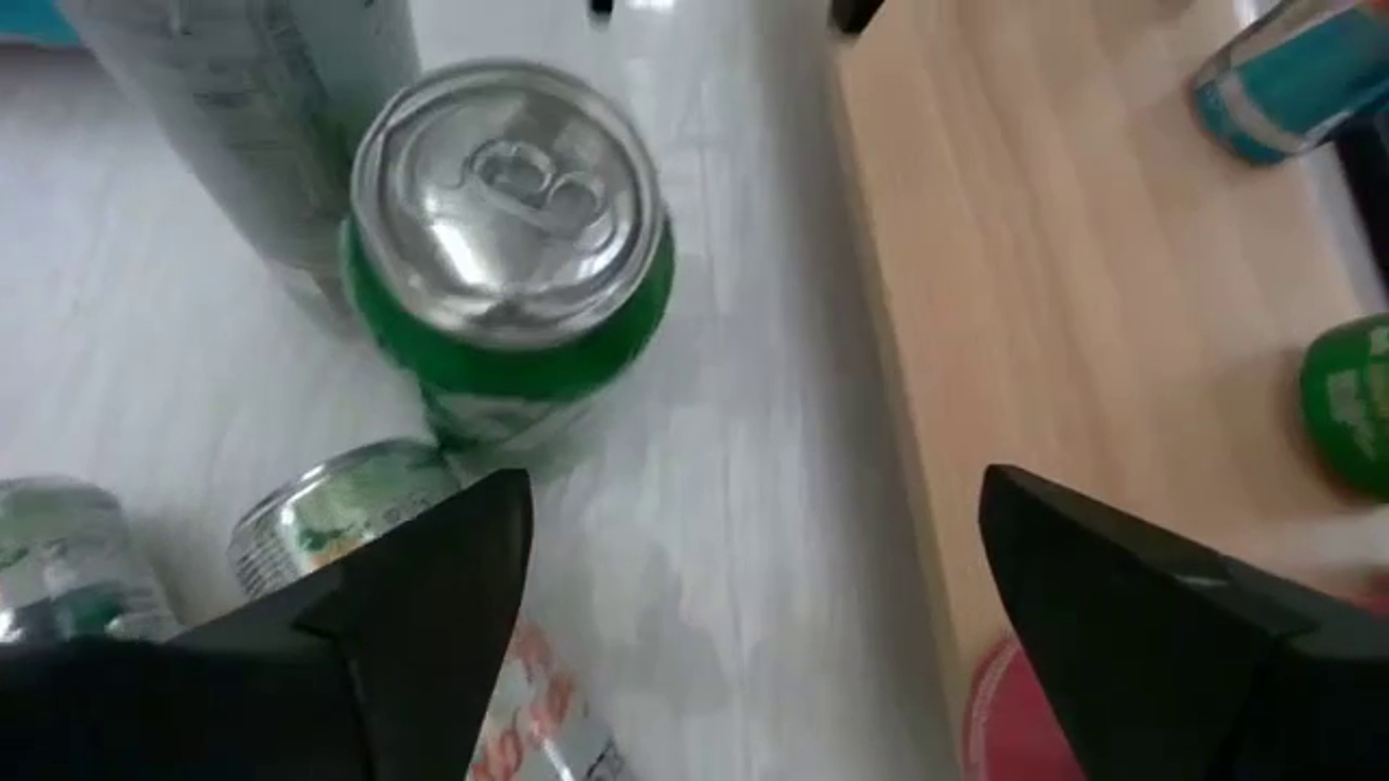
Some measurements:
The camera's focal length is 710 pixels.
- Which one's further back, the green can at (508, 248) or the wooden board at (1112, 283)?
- The wooden board, by depth.
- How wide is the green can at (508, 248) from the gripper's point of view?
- Around 5.8 centimetres across.
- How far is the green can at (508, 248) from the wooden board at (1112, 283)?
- approx 21.9 centimetres
